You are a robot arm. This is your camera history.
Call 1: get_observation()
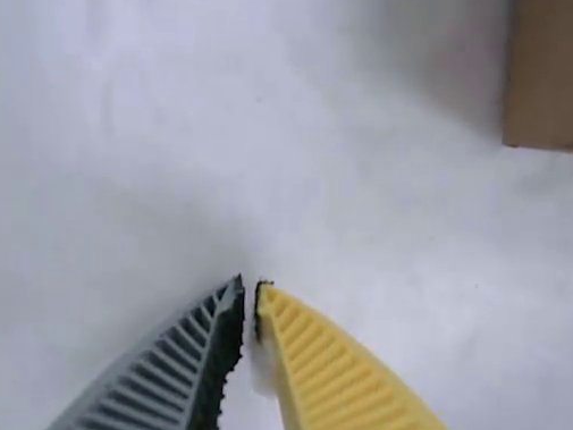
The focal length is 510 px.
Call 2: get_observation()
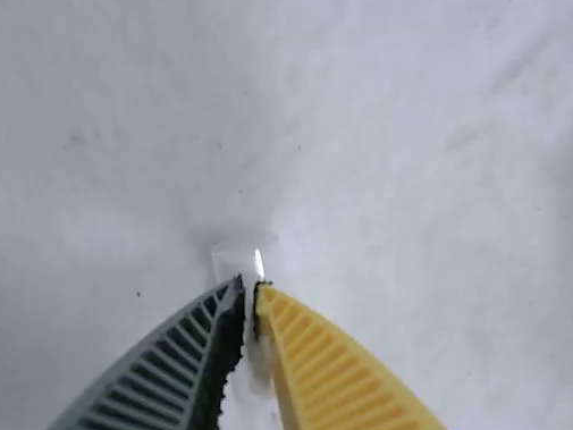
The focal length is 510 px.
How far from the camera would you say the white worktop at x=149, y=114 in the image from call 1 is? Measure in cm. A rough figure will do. It's 12 cm away.
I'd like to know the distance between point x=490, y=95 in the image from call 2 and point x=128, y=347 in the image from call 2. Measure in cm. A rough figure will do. roughly 11 cm
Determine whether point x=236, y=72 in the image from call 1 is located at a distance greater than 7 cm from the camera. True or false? true
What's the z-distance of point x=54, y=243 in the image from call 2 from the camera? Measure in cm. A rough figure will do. Maybe 13 cm.
